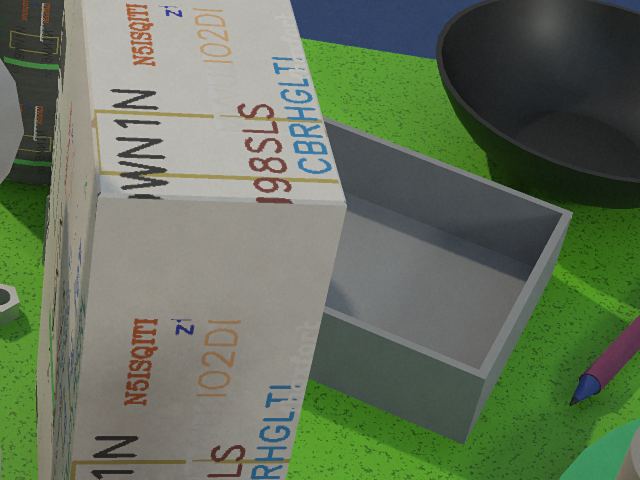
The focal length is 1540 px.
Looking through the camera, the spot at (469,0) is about 2689 mm away.
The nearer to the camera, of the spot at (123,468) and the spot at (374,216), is the spot at (123,468).
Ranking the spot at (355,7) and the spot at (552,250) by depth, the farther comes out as the spot at (355,7).
